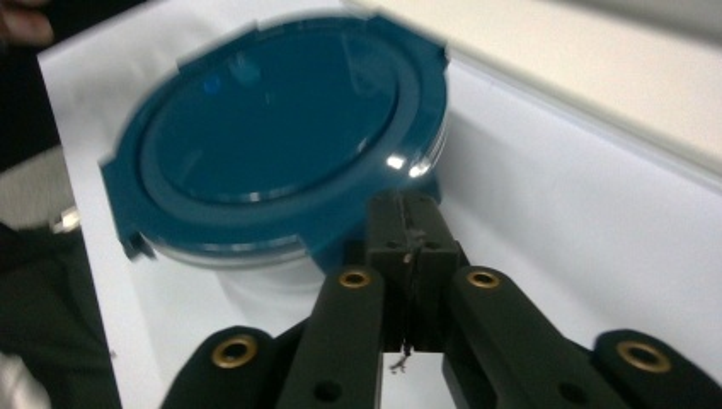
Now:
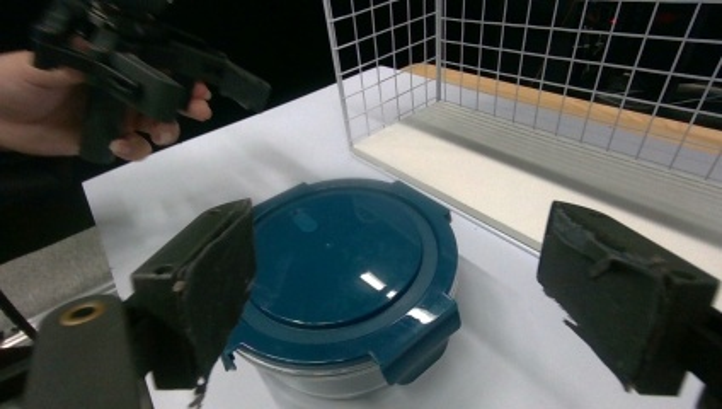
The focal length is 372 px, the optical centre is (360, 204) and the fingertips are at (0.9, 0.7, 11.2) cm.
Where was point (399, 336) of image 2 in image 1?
[339, 212]
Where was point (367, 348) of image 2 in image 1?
[296, 230]
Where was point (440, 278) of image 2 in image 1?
[415, 136]
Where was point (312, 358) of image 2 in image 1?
[229, 243]
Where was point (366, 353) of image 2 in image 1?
[294, 237]
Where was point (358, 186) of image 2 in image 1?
[325, 27]
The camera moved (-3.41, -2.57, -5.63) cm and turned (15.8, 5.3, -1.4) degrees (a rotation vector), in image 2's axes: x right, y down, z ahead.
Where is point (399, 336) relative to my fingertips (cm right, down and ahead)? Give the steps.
Same point in image 1: (339, 212)
Lens distortion: small
Without the rotation = (339, 212) rotated by (-15.8, -5.3, 1.4) degrees = (301, 318)
Shift in x = 301 - 399 = -98 px
Pixels from centre = 301 - 360 = -59 px
Depth = (focal length × move right - pixels from centre × move ahead) / shift = (372 × (-3.41) - (-59) × (-5.63)) / (-98) = (-1268.52 - 332.17) / (-98) = -1600.69 / (-98) = 16.3 cm
Right of the camera = (x - centre x) × depth / focal length = (399 - 360) × 16.3 / 372 = 1.7 cm
Down from the camera = (y - centre y) × depth / focal length = (336 - 204) × 16.3 / 372 = 5.8 cm
From the fingertips = (right, down, depth) - fingertips = (1.7, 5.8, 16.3) - (0.9, 0.7, 11.2) = (0.8, 5.1, 5.1) cm
Would closing now pinch that exact spot? no
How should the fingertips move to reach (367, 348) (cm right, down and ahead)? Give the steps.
Same point in image 1: (296, 230)
Lens distortion: small
Without the rotation = (296, 230) rotated by (-15.8, -5.3, 1.4) degrees = (253, 338)
Shift in x = 253 - 367 = -114 px
Pixels from centre = 253 - 360 = -107 px
Depth = (focal length × move right - pixels from centre × move ahead) / shift = (372 × (-3.41) - (-107) × (-5.63)) / (-114) = (-1268.52 - 602.41) / (-114) = -1870.93 / (-114) = 16.4 cm
Right of the camera = (x - centre x) × depth / focal length = (367 - 360) × 16.4 / 372 = 0.3 cm
Down from the camera = (y - centre y) × depth / focal length = (348 - 204) × 16.4 / 372 = 6.3 cm
From the fingertips = (right, down, depth) - fingertips = (0.3, 6.3, 16.4) - (0.9, 0.7, 11.2) = (-0.6, 5.6, 5.2) cm
Would closing now pinch that exact spot? no
